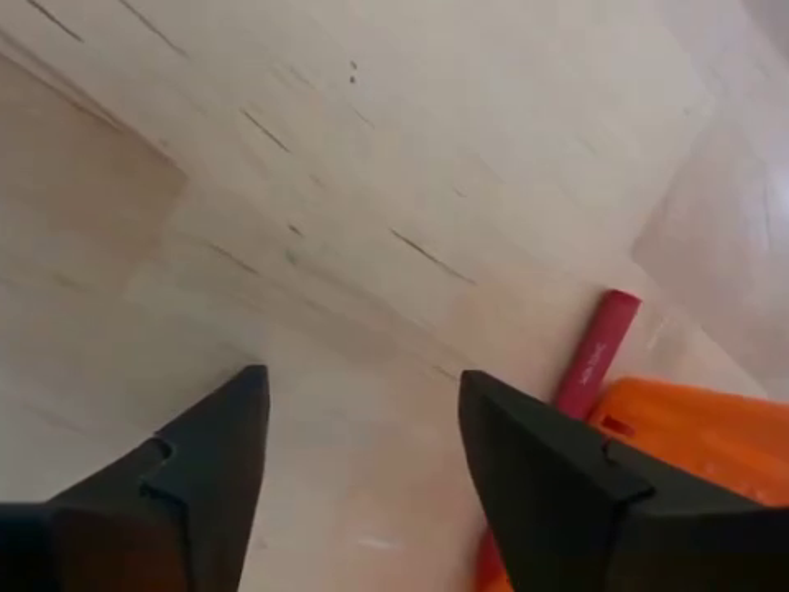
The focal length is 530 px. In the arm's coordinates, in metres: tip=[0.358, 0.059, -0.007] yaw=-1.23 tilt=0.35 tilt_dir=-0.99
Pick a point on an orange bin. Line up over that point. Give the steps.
Orange bin: at (692, 448)
Spot straight below the gripper: (363, 383)
Gap right in the image ≈ 0.071 m
Gap up in the image ≈ -0.017 m
Image right, in the arm's axes = (cos(yaw), sin(yaw)) = (cos(-1.23), sin(-1.23)) = (0.334, -0.942)
Image up, in the arm's axes = (-sin(yaw), cos(yaw)) = (0.942, 0.334)
Move = gap right × image right + gap up × image up = 0.071 × (0.334, -0.942) + (-0.017) × (0.942, 0.334) = (0.008, -0.073) m
Goal = tip + move = (0.358, 0.059) + (0.008, -0.073) = (0.366, -0.014) m
Length of the move = √(0.008² + (-0.073)²) = 0.073 m
Already lined up (within 0.02 m)? 0.073 ≥ 0.02, so no
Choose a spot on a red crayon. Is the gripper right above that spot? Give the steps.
Red crayon: at (597, 349)
Spot straight below the gripper: (363, 383)
Gap right in the image ≈ 0.064 m
Gap up in the image ≈ 0.000 m
Image right, in the arm's axes = (cos(yaw), sin(yaw)) = (cos(-1.23), sin(-1.23)) = (0.334, -0.942)
Image up, in the arm's axes = (-sin(yaw), cos(yaw)) = (0.942, 0.334)
Move = gap right × image right + gap up × image up = 0.064 × (0.334, -0.942) + 0.000 × (0.942, 0.334) = (0.021, -0.060) m
Goal = tip + move = (0.358, 0.059) + (0.021, -0.060) = (0.379, -0.001) m
Length of the move = √(0.021² + (-0.060)²) = 0.064 m
Lined up (within 0.02 m)? 0.064 ≥ 0.02, so no
